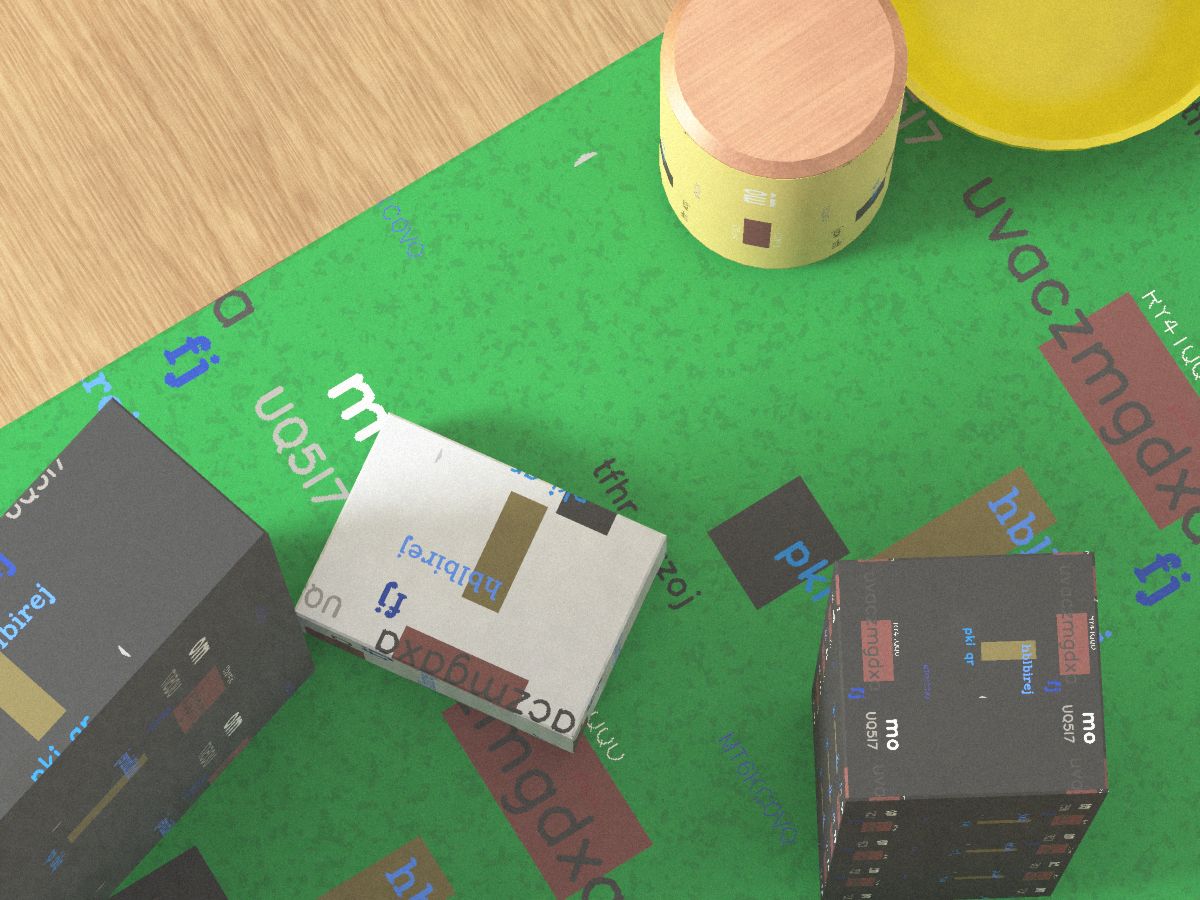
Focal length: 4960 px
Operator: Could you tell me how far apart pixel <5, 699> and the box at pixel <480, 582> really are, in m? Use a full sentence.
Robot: Between pixel <5, 699> and the box at pixel <480, 582>, the distance is 0.22 metres.
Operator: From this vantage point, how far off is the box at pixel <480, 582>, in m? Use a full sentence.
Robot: The range from the camera to the box at pixel <480, 582> is 1.53 metres.
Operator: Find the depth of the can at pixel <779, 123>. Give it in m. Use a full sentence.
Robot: The camera sees the can at pixel <779, 123> at a depth of 1.48 metres.
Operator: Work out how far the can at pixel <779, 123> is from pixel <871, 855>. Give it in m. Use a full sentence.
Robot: The Euclidean distance from the can at pixel <779, 123> to pixel <871, 855> measures 0.22 metres.
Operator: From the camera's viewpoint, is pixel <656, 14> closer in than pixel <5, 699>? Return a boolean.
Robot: False
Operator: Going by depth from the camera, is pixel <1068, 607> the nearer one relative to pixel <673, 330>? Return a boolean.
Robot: True
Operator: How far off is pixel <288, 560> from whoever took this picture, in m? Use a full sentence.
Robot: The camera sees pixel <288, 560> at a depth of 1.56 metres.
